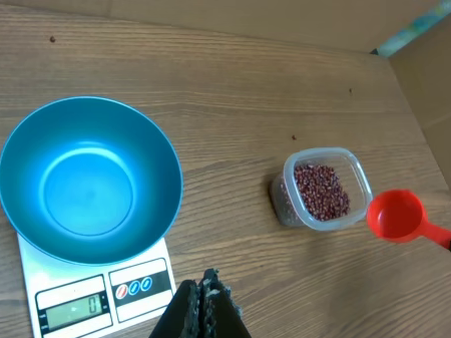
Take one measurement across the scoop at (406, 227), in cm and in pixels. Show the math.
Physical size ~ 5.3 cm
Endpoints: (394, 242), (424, 208)
Size in the image = sqrt((424 - 394)**2 + (242 - 208)**2) = 45 px
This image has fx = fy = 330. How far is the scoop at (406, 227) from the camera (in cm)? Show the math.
Distance = focal length * physical size / size in the image = 330 * 5.3 / 45 = 38.9 cm
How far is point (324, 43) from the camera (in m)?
0.735
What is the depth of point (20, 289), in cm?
33.2
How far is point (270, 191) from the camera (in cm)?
52.0
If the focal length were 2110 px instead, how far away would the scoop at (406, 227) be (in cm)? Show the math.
Distance = focal length * physical size / size in the image = 2110 * 5.3 / 45 = 248.5 cm
